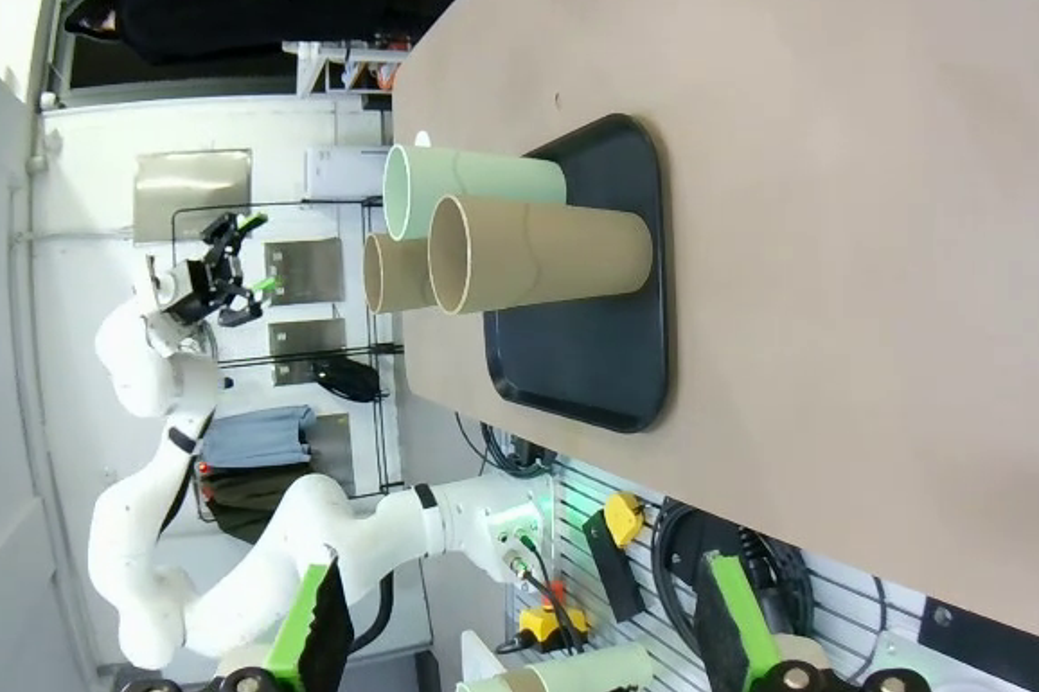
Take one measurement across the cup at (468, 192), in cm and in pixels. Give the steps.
Real span ≈ 17.3 cm
Endpoints: (383, 192), (565, 192)
Span in the image = 565 − 383 = 182 px
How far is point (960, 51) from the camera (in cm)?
23.8
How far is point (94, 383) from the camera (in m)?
3.75
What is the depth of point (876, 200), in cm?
30.7
